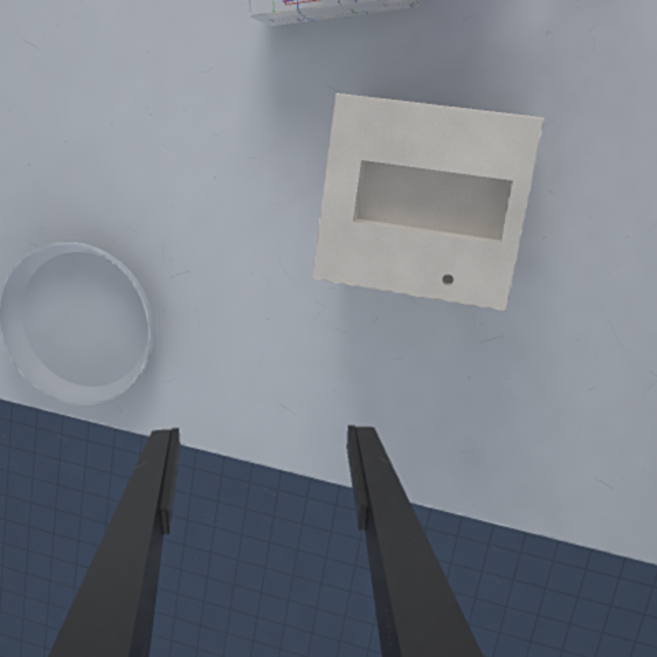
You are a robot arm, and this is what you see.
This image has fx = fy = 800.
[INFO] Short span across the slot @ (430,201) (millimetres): 26 millimeters
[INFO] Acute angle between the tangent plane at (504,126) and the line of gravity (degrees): 90°
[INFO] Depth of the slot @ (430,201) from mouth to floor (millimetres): 12 millimeters
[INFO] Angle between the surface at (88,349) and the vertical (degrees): 90°
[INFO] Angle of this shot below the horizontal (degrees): 72°
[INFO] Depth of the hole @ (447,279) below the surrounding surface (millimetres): 5 millimeters
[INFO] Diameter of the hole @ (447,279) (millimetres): 5 millimeters
